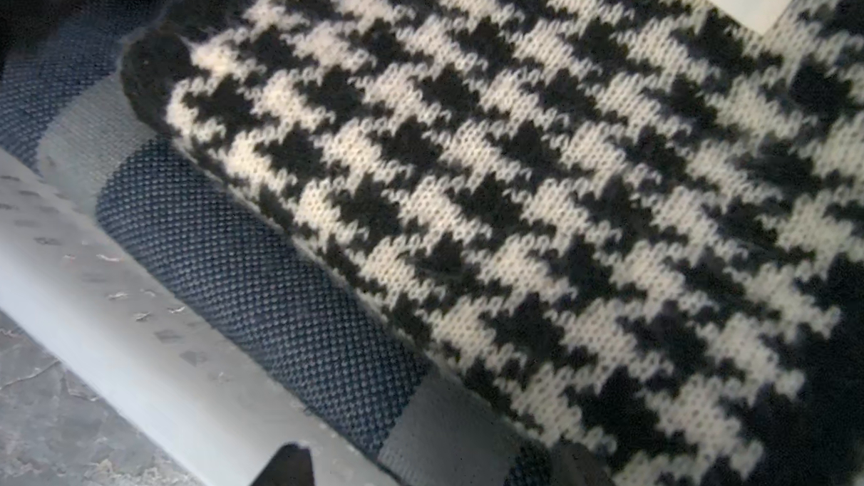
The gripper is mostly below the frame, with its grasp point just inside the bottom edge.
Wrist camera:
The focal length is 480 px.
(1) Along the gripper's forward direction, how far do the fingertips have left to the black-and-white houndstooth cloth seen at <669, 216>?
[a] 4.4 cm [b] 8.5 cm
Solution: a
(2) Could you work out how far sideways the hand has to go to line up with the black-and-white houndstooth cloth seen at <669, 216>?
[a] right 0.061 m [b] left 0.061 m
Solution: a
